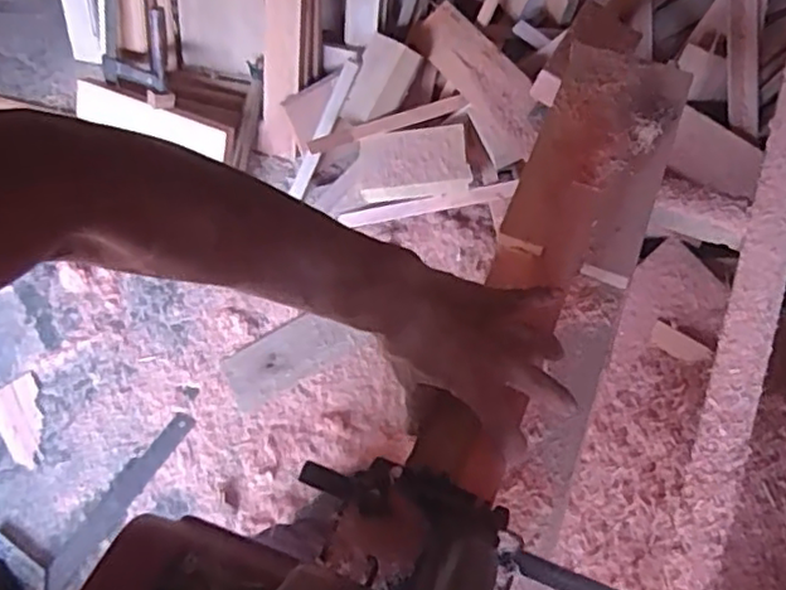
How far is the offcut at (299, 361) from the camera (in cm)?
135.5
